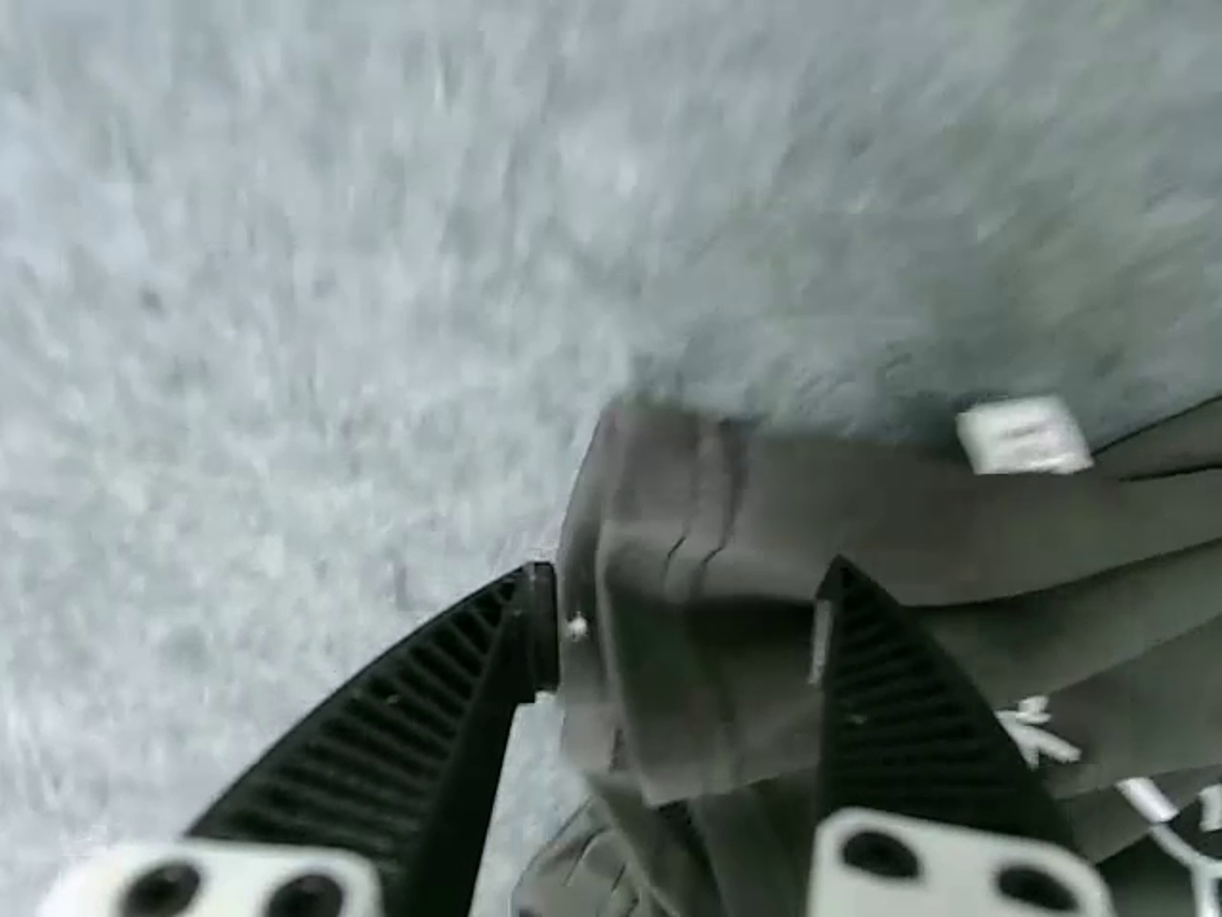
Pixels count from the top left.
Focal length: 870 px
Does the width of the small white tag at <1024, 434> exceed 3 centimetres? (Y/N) N.
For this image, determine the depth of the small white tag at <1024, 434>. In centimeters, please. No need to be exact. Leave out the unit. 16
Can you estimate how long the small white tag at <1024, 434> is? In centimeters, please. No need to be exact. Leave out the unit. 2
